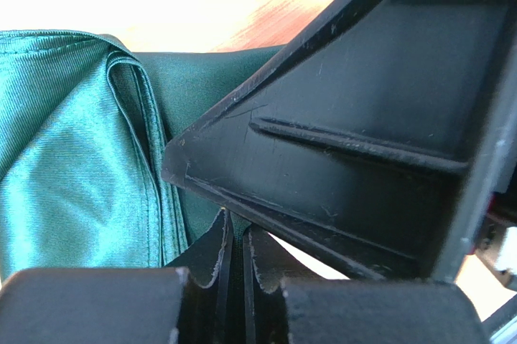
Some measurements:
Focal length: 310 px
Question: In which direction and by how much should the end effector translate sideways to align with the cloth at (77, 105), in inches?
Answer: Best guess: 2.8 inches left.

